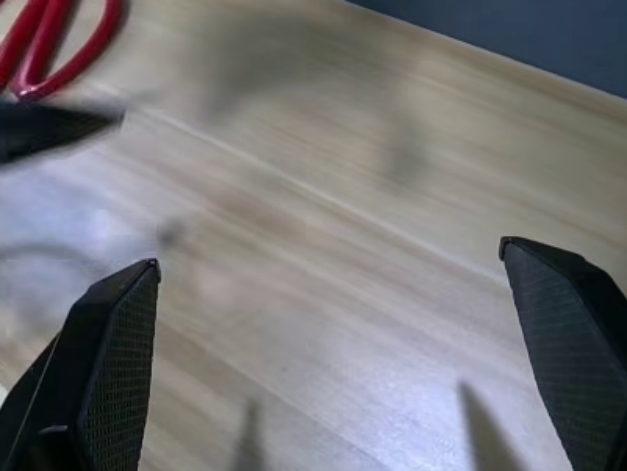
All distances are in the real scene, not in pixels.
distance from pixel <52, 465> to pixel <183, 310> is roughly 0.175 m
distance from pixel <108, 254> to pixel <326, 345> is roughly 0.104 m
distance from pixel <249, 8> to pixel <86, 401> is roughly 0.274 m
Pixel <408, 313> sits 0.244 m from the camera.
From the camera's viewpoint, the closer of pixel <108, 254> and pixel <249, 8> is pixel <108, 254>.
